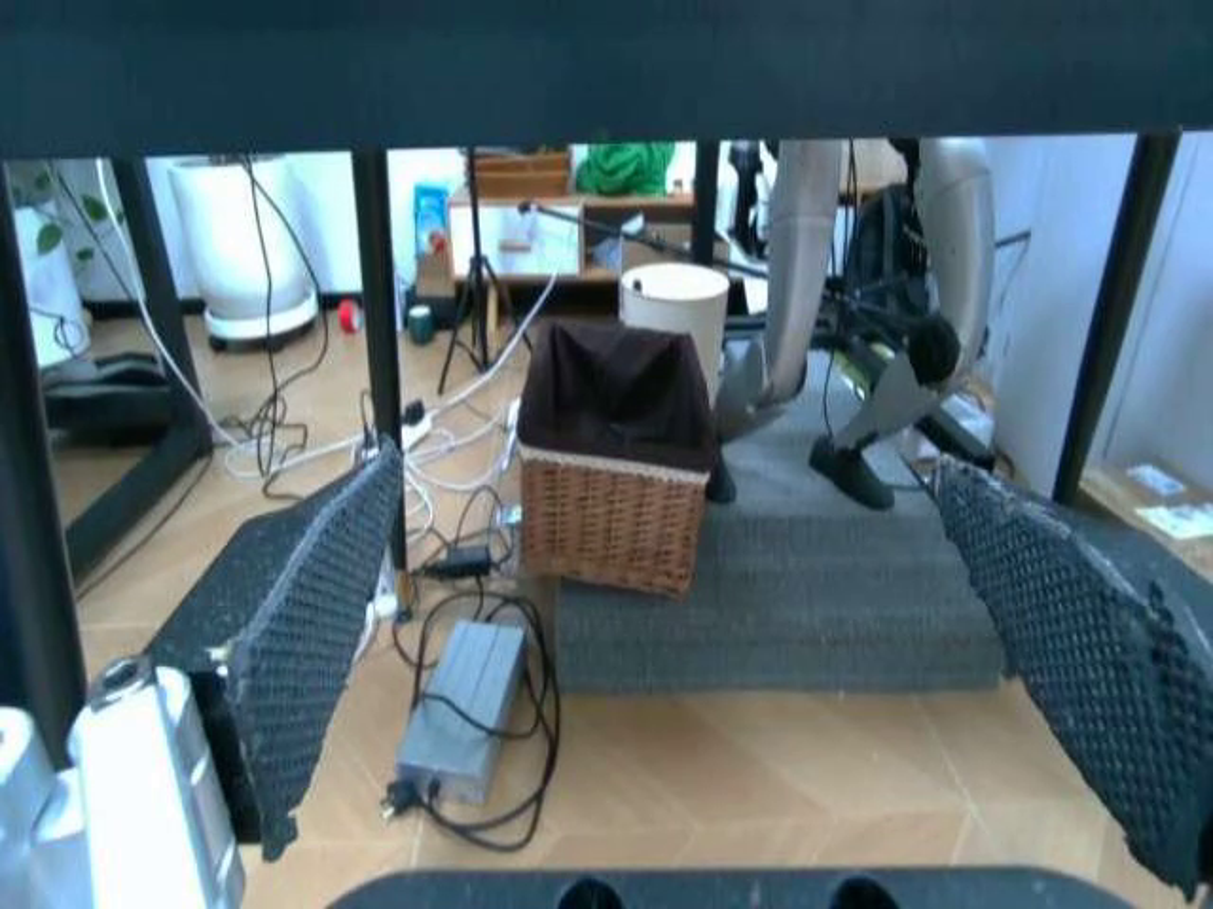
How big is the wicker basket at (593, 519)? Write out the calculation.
Physical span ≈ 28.4 cm
Endpoints: (524, 509), (696, 535)
Span in the image = √((696 − 524)² + (535 − 509)²) = 174 px
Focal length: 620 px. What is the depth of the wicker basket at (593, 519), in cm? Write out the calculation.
Distance = focal length × physical span / span in the image = 620 × 28.4 / 174 = 101.2 cm
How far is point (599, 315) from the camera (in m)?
2.429
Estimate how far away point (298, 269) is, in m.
2.288
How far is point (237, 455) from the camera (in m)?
1.672
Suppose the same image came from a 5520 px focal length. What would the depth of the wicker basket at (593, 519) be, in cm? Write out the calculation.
Distance = focal length × physical span / span in the image = 5520 × 28.4 / 174 = 901.0 cm
